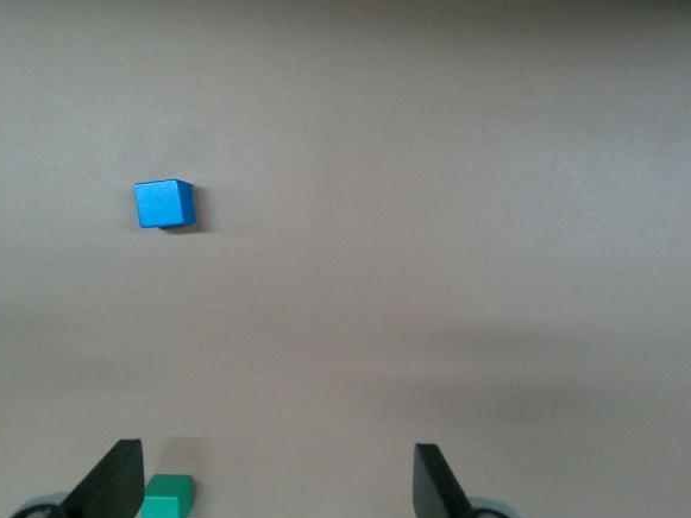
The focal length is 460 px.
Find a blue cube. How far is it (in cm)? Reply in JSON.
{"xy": [162, 203], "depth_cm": 49.8}
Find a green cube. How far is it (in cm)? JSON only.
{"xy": [167, 501], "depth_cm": 54.4}
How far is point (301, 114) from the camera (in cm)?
53.1
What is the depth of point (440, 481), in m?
0.122
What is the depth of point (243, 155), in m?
0.540
